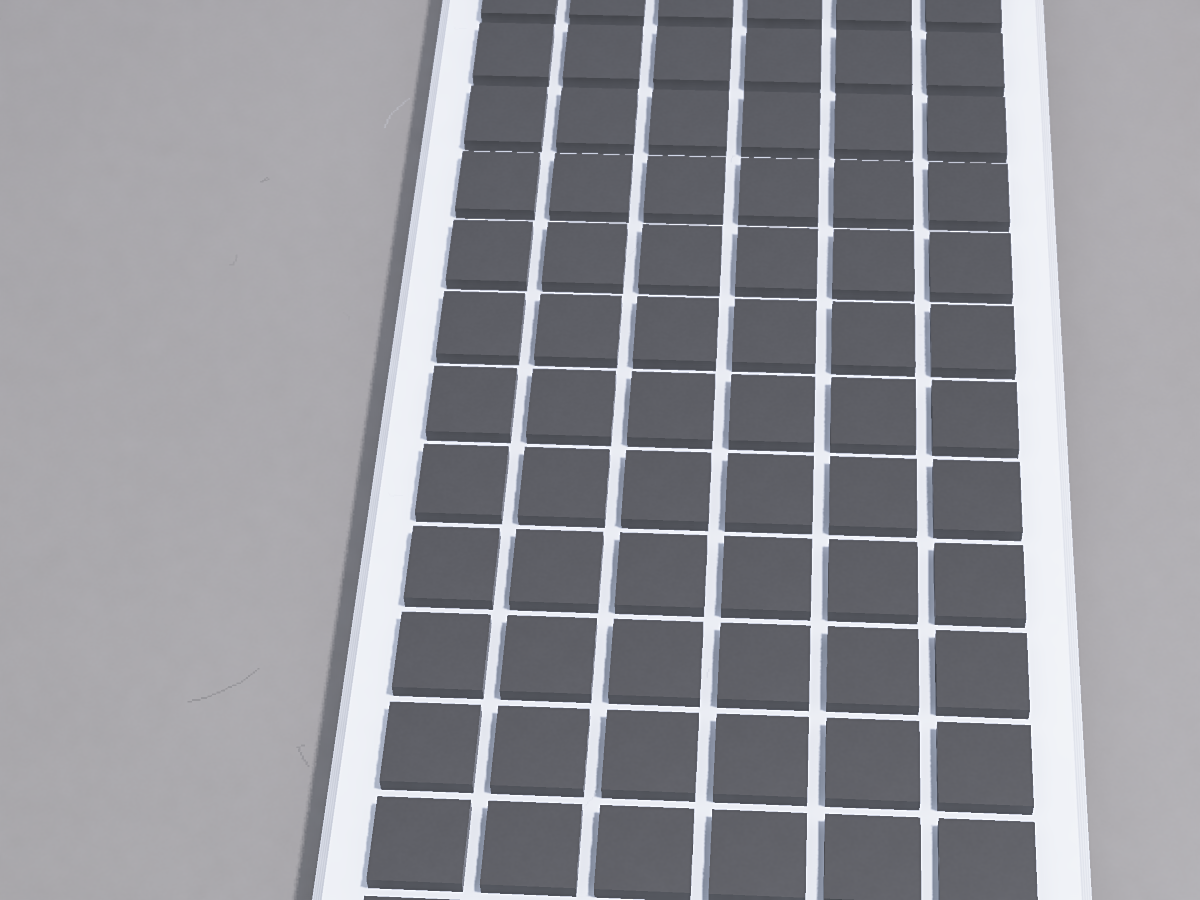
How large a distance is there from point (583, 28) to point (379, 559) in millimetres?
140

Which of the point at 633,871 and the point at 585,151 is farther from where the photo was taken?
the point at 585,151

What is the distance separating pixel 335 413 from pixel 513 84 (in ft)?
0.278

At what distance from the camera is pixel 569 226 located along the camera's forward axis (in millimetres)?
532

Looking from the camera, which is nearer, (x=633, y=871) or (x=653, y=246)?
(x=633, y=871)

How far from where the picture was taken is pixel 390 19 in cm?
59.5

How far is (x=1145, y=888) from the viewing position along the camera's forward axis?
1.497ft

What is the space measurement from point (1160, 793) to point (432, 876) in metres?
0.129

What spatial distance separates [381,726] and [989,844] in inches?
4.20

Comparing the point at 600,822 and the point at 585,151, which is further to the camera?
the point at 585,151

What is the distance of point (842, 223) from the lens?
0.532 m

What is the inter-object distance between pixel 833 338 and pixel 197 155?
150 mm

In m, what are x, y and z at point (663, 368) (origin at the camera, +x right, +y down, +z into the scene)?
(0.012, -0.016, 0.512)

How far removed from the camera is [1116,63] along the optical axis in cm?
57.9

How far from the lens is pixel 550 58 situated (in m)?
0.561

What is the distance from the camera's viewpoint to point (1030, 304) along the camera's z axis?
0.519m

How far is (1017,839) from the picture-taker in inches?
17.47

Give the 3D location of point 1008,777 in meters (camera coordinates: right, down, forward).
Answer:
(0.069, 0.056, 0.451)

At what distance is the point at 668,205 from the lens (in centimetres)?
53.4

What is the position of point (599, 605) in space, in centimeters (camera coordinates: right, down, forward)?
(0.0, 2.8, 47.9)

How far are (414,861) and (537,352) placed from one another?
11.2 centimetres
